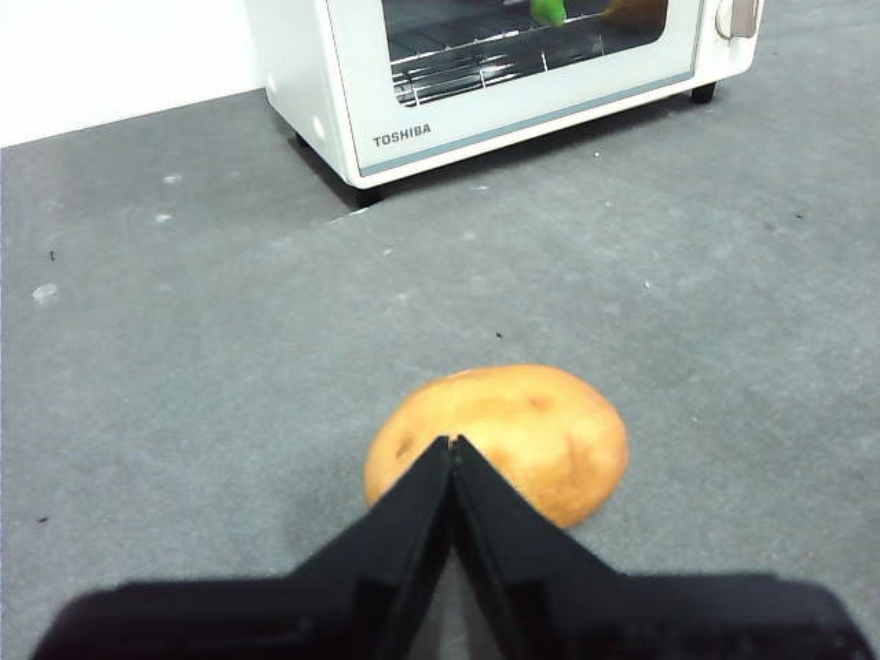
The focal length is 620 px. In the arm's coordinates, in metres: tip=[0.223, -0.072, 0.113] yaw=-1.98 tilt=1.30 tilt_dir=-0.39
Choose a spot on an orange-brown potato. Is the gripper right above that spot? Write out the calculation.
Orange-brown potato: at (502, 437)
Where the gripper would land: below the picture
Error right in the picture: about 0.010 m
Error up in the picture: about 0.055 m
Picture right, in the arm's axes = (cos(yaw), sin(yaw)) = (cos(-1.98), sin(-1.98)) = (-0.398, -0.917)
Picture up, in the arm's axes = (-sin(yaw), cos(yaw)) = (0.917, -0.398)
Move = error right * picture right + error up * picture up = 0.010 * (-0.398, -0.917) + 0.055 * (0.917, -0.398) = (0.046, -0.031) m
Target = tip + move = (0.223, -0.072) + (0.046, -0.031) = (0.269, -0.103) m
Distance to move = sqrt(0.046^2 + (-0.031)^2) = 0.055 m
Lined up (within 0.02 m)? 0.055 >= 0.02, so no
